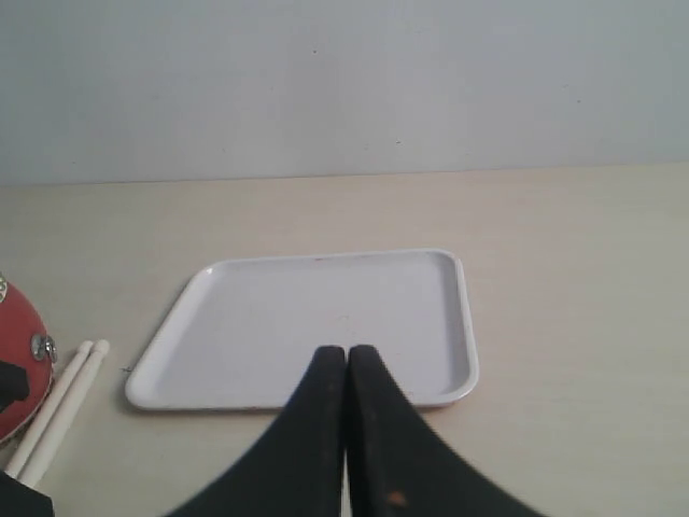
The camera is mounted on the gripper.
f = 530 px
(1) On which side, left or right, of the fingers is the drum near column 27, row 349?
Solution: Looks like left.
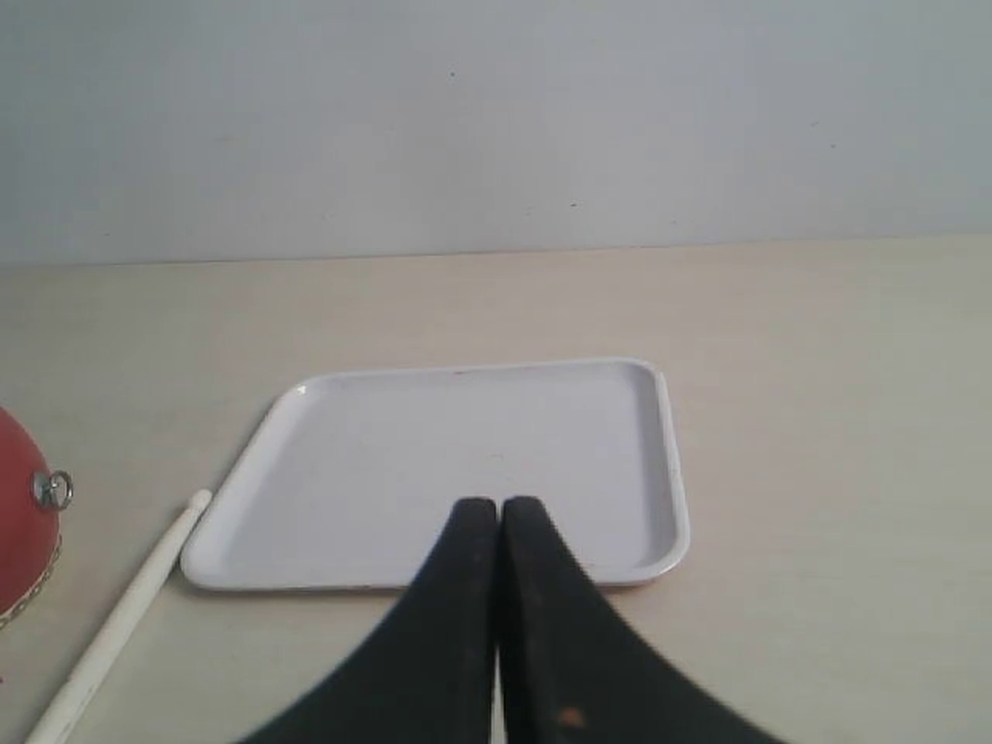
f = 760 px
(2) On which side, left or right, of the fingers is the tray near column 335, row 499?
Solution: Looks like left.
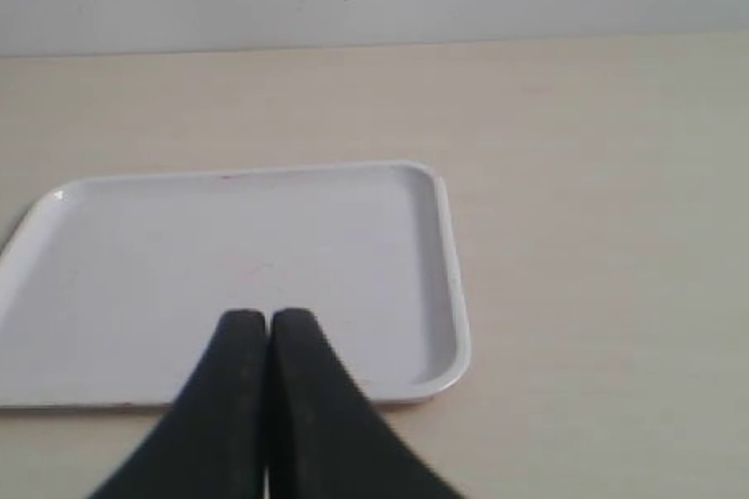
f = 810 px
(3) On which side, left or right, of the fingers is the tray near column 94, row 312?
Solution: Looks like left.
